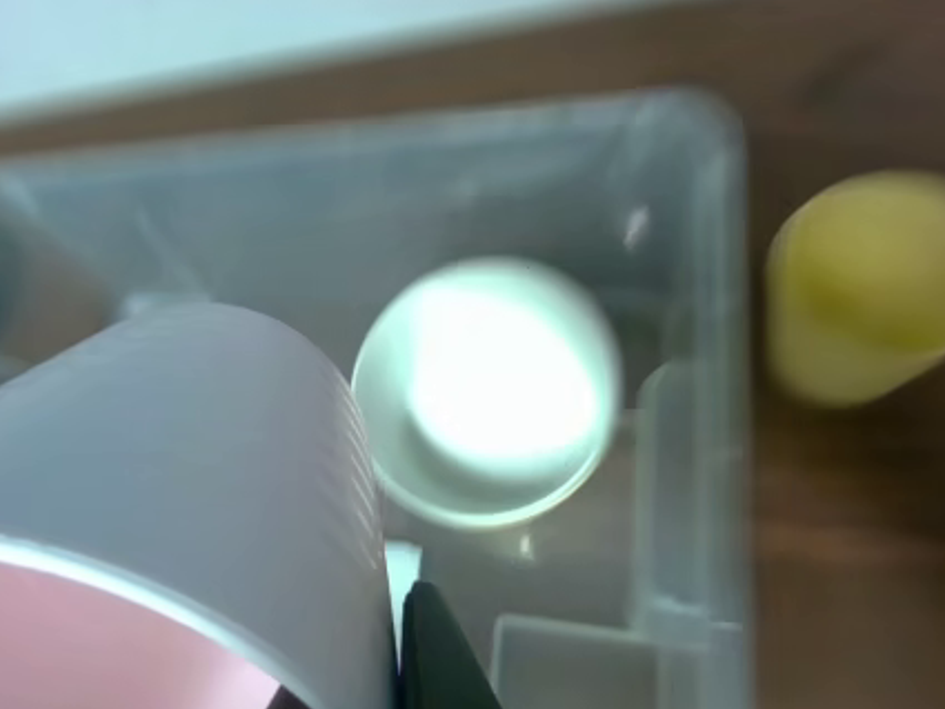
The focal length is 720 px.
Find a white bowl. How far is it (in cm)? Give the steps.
Pixel: (488, 372)
Edge pixels: (456, 266), (528, 518)
Apparent span = √((528 − 456)² + (518 − 266)²) = 262 px
Actual span ≈ 12.2 cm
Distance = focal length × actual span ÷ apparent span = 720 × 12.2 ÷ 262 = 33.5 cm
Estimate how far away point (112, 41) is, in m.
0.539
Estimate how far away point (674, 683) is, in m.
0.316
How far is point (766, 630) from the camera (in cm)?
31.2
